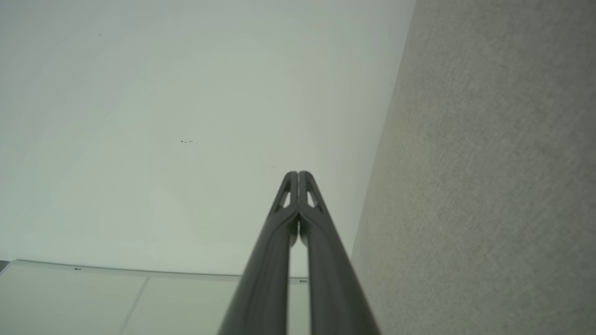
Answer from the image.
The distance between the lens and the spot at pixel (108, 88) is 21.9 inches.
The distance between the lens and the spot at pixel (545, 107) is 4.6 inches.
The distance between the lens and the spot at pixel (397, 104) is 11.8 inches.
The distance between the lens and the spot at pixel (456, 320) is 7.3 inches.
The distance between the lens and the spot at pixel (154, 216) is 30.9 inches.
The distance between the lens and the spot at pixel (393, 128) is 12.1 inches.
